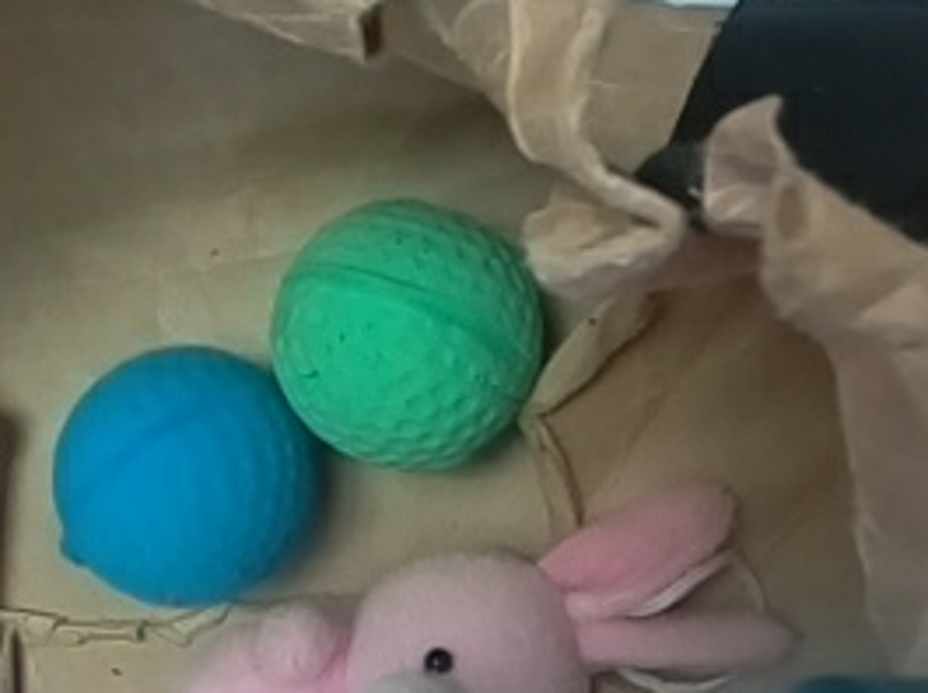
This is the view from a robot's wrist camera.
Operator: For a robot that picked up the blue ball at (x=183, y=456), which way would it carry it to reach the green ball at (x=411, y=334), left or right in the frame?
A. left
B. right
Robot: B.
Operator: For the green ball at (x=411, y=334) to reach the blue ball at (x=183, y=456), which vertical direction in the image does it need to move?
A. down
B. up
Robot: A.
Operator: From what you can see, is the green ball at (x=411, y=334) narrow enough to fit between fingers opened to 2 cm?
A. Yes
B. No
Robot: B.
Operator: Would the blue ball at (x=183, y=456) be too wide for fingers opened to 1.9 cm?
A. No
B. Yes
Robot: B.
